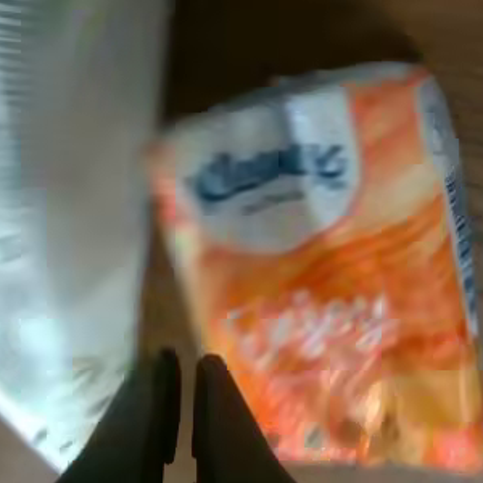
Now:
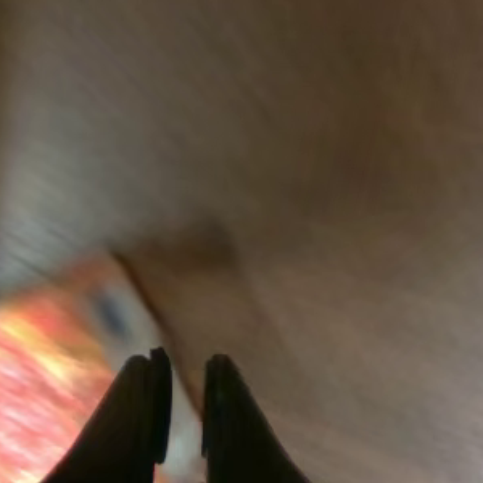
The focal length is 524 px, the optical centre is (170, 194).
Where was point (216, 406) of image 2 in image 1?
on the gripper
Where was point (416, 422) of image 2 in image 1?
out of view
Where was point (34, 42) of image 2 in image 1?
out of view
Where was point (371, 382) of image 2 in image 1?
out of view
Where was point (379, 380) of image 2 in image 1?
out of view
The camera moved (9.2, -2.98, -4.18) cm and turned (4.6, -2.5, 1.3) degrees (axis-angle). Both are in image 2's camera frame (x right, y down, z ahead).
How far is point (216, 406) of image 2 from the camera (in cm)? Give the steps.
Match in image 1: it moves with the camera, so can't triangulate
Estimated depth ≈ 7.3 cm
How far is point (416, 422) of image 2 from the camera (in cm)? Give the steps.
Match in image 1: out of view, so can't triangulate
Estimated depth ≈ 10.6 cm
